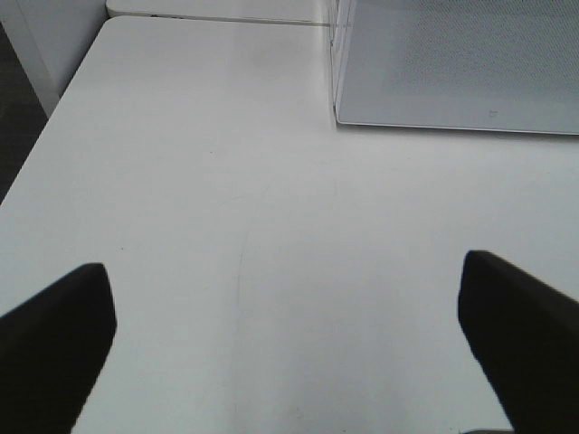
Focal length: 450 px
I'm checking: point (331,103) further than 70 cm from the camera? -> No.
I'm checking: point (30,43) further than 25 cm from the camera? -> Yes.
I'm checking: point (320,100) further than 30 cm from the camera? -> Yes.
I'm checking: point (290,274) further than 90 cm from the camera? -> No.
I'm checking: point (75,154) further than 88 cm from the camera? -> No.
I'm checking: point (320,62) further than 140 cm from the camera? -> No.
